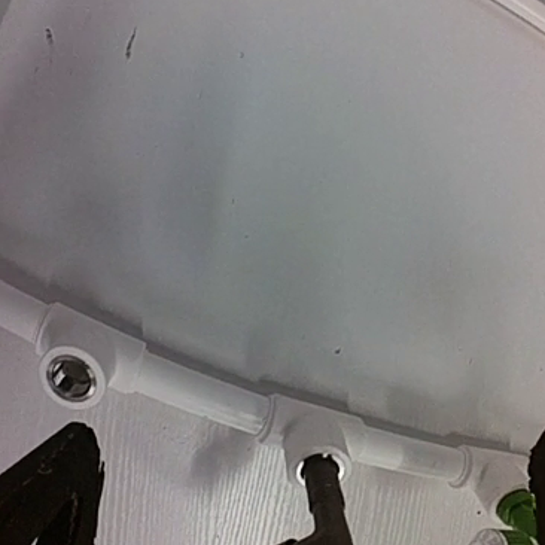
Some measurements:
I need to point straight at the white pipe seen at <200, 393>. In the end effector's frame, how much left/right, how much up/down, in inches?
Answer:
Shift 2.9 in to the left and 5.5 in down.
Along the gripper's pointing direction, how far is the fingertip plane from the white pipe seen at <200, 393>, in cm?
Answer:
I'd say 14.3 cm.
